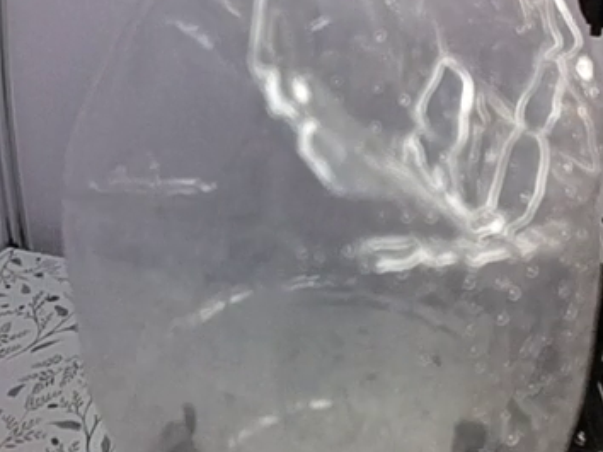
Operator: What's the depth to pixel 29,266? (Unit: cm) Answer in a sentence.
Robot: Pixel 29,266 is at a depth of 75.3 cm.
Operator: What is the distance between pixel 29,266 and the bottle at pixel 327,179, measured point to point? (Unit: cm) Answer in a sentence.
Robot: The direct distance between pixel 29,266 and the bottle at pixel 327,179 works out to 79.9 cm.
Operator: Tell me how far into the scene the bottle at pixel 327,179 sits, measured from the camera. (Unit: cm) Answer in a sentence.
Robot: The distance between the camera and the bottle at pixel 327,179 comes out to 5.5 cm.
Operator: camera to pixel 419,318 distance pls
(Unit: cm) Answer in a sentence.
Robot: Pixel 419,318 is at a depth of 5.5 cm.
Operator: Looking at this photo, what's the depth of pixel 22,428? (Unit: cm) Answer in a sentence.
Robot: The distance between the camera and pixel 22,428 comes out to 46.2 cm.
